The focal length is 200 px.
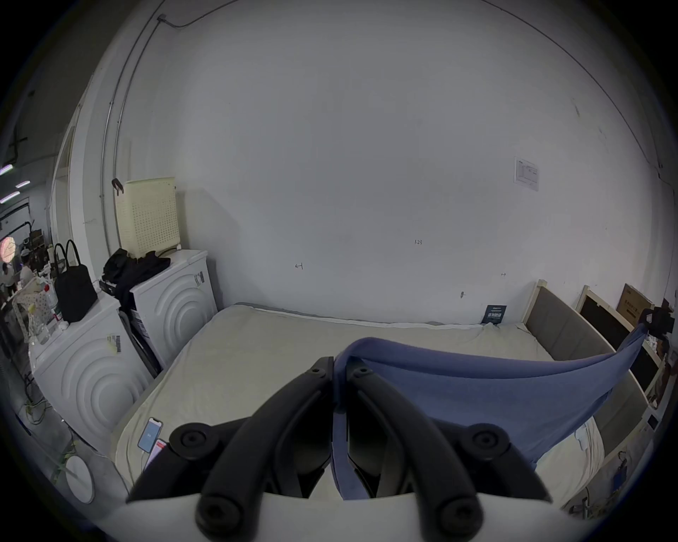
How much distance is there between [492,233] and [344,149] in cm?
91.9

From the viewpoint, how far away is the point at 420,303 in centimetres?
112.0

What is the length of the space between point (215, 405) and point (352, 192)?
1.099m

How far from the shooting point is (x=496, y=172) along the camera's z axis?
780mm

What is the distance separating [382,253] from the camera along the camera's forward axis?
1046 millimetres

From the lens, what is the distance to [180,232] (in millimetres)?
1184

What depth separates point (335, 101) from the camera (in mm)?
776

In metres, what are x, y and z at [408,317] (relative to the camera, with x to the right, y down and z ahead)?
(0.421, 0.276, 1.160)

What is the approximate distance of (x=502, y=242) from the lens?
912 mm

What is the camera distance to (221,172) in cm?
98.8

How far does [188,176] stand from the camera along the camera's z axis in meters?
1.015

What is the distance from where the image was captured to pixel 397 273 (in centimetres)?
107.5

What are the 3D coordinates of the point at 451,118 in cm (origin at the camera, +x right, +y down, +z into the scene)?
(57.5, -78.6, 72.1)

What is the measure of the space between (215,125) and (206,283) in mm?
1018

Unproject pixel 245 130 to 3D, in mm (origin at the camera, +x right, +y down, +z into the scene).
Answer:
(-530, -807, 875)

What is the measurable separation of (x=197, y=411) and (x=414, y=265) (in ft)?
3.921

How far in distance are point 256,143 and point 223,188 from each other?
34.3cm

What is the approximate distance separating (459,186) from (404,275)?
1.873 ft
